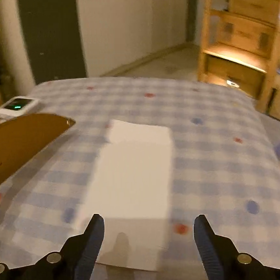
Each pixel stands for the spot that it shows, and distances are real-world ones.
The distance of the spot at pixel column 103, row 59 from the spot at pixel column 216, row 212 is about 1375mm.
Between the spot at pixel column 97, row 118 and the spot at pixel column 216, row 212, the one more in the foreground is the spot at pixel column 216, row 212.
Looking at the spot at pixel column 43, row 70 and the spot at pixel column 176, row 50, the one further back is the spot at pixel column 176, row 50.
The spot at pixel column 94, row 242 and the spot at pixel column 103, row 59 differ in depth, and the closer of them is the spot at pixel column 94, row 242.
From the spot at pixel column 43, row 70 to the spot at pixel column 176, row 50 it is 1589mm.
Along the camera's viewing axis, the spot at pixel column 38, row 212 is 156mm out.
